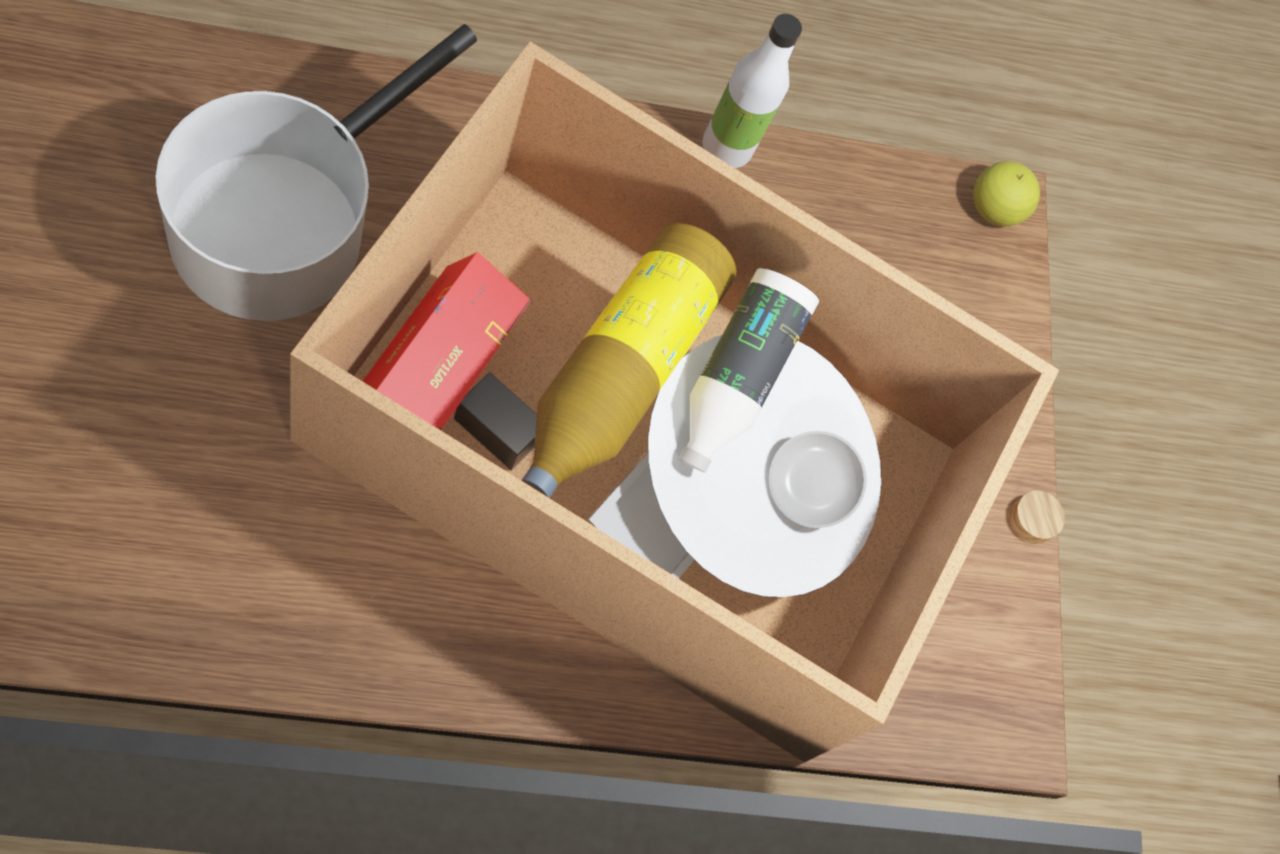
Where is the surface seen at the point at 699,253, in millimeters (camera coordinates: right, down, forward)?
(57, -167, 1486)

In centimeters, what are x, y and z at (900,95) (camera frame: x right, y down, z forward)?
(45.7, -58.2, 271.5)

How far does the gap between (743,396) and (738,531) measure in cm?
14.1

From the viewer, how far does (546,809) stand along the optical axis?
1429 mm

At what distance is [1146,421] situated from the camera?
8.480 feet

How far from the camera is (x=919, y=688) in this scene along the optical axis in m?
1.58

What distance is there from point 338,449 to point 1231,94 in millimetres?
2071

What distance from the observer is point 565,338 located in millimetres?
1630

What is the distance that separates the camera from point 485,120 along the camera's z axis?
145.2 centimetres

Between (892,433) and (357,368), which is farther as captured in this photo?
(892,433)

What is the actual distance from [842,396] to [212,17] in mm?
1416

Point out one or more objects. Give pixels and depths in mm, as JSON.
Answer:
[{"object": "bowl", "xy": [817, 479], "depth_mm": 1543}, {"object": "box", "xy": [448, 339], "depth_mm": 1511}]

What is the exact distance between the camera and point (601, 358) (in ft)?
4.64

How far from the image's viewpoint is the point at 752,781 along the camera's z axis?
223.0 cm

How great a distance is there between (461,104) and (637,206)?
252mm

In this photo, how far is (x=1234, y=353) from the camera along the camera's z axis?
2671 mm

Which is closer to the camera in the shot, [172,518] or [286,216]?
[172,518]

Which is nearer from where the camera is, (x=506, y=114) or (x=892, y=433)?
(x=506, y=114)
